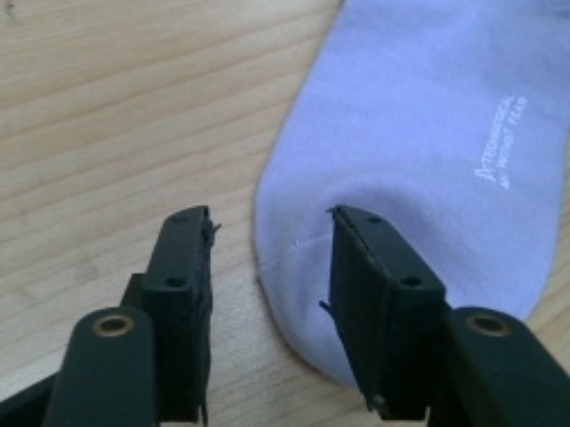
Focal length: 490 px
[request] Between pixel [557, 256] and pixel [521, 19], which is nearer the lens?
[reply] pixel [557, 256]
[request] Point to the sock, then give the depth in meters. It may not be in the frame, in which case answer 'n/a'.
[reply] [433, 141], 0.156 m
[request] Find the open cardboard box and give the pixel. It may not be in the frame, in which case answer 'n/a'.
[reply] n/a
